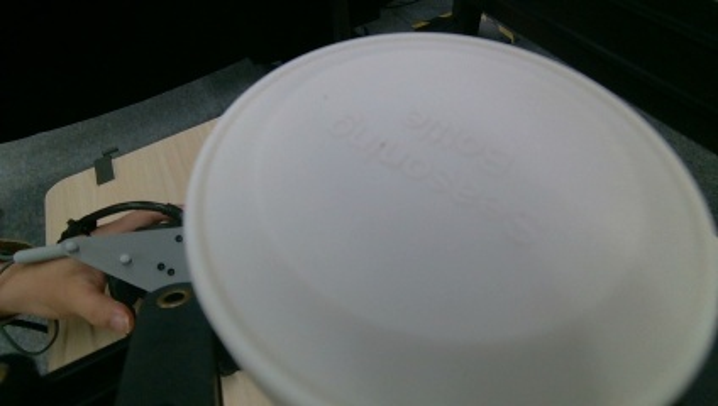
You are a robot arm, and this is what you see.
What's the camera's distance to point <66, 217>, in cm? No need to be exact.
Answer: Roughly 42 centimeters.
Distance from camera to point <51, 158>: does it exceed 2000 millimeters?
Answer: Nope.
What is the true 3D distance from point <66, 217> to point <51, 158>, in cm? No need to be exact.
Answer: Roughly 120 centimeters.
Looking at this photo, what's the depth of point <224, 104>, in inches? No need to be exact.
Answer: Roughly 56 inches.
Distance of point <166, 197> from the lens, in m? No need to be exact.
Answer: Roughly 0.43 meters.
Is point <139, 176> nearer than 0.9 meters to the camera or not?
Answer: Yep.
